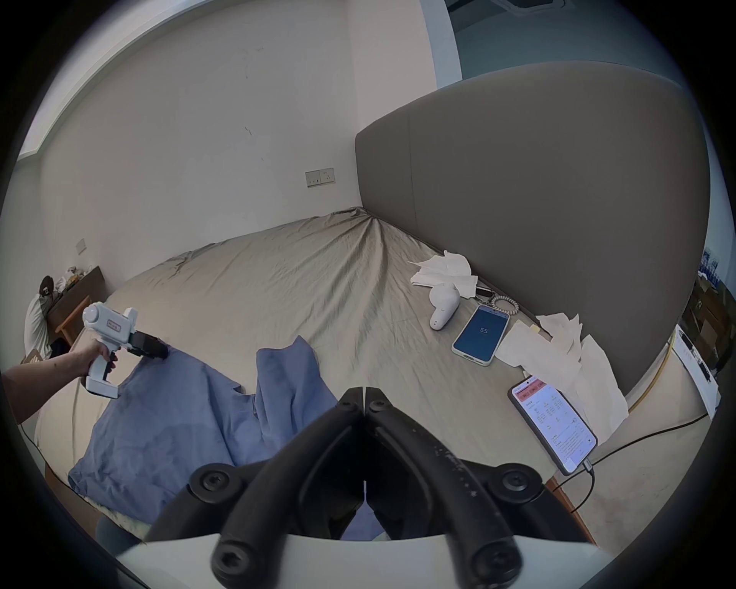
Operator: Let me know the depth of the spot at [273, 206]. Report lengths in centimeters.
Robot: It's about 121.3 centimeters away.
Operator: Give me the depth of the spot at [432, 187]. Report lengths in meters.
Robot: That's 0.560 meters.
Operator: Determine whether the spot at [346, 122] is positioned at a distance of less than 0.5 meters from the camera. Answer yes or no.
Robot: No.
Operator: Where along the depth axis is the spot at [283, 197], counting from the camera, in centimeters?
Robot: Maybe 121.0 centimeters.
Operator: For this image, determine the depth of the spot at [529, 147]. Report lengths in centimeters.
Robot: Roughly 24.5 centimeters from the viewpoint.
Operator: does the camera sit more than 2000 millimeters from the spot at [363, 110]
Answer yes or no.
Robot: No.
